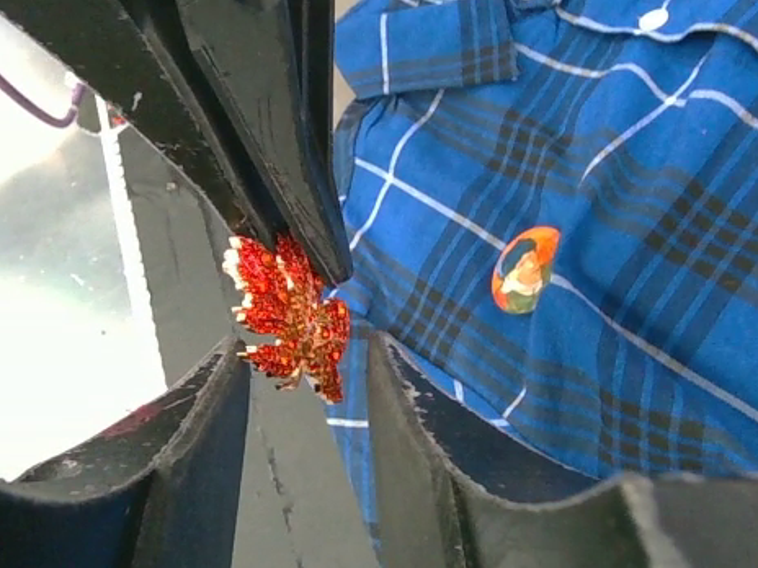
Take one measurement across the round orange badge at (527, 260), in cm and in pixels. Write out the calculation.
Real size ~ 4.4 cm
Edges: (502, 311), (545, 226)
Size in the image = sqrt((545 - 502)**2 + (311 - 226)**2) = 95 px
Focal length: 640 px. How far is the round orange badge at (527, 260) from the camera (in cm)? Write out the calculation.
Distance from the camera = focal length * real size / size in the image = 640 * 4.4 / 95 = 29.6 cm
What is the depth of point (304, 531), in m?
0.317
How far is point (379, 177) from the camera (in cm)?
35.9
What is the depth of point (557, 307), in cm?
25.7
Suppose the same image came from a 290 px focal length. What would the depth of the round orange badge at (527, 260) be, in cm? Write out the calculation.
Distance from the camera = focal length * real size / size in the image = 290 * 4.4 / 95 = 13.4 cm
